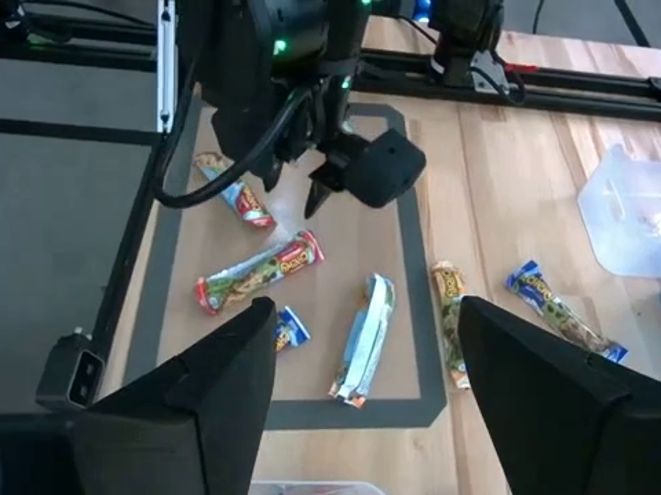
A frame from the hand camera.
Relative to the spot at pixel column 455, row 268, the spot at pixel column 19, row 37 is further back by 12.1 cm.
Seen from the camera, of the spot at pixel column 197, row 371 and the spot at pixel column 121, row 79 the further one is the spot at pixel column 121, row 79.
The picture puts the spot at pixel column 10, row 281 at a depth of 128.9 cm.
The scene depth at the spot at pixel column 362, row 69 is 61.9 cm.
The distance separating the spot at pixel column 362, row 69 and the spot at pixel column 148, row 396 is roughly 62.3 cm.
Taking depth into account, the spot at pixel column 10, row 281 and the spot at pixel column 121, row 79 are 89.5 cm apart.
